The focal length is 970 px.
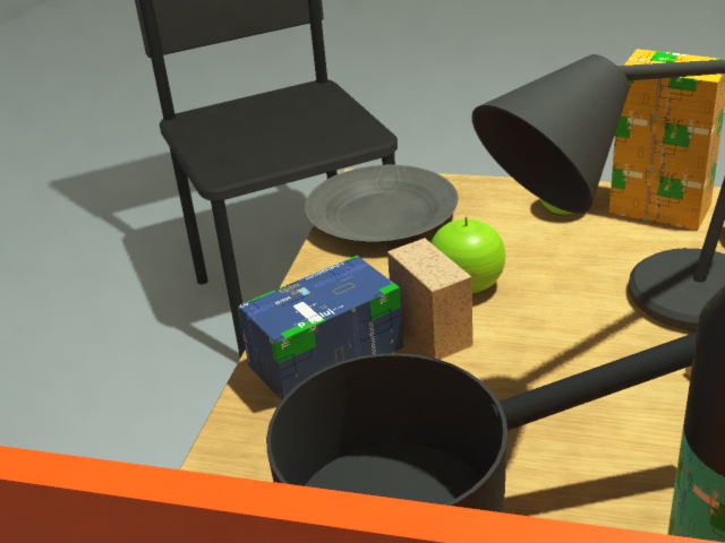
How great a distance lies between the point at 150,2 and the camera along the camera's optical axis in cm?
207.9

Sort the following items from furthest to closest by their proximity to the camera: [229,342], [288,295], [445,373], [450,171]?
1. [450,171]
2. [229,342]
3. [288,295]
4. [445,373]

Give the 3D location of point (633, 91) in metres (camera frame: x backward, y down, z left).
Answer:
(-0.994, -0.185, -0.278)

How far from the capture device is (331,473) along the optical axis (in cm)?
77.7

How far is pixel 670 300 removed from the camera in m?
0.912

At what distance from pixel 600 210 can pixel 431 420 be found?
424mm

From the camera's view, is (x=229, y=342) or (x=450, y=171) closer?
(x=229, y=342)

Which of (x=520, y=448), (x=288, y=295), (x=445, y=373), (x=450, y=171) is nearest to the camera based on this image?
(x=445, y=373)

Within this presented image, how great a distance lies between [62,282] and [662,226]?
6.091ft

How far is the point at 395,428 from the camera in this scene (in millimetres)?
791

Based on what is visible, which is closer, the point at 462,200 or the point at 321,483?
the point at 321,483

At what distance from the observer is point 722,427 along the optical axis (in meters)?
0.529

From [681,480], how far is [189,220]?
1.908 meters

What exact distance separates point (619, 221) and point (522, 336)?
0.237 m

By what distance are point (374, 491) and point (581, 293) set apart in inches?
12.93

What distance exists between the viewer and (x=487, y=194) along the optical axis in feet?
3.748

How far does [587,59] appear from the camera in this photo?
0.706 metres

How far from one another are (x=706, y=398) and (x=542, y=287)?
1.462 ft

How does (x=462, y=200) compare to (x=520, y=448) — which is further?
(x=462, y=200)

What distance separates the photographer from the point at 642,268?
3.145ft

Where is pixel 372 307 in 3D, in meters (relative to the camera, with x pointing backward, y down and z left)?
(-0.864, 0.032, -0.009)

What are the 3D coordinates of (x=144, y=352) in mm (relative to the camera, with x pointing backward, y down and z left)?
(-2259, 189, 509)

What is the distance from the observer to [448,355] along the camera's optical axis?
89.7cm
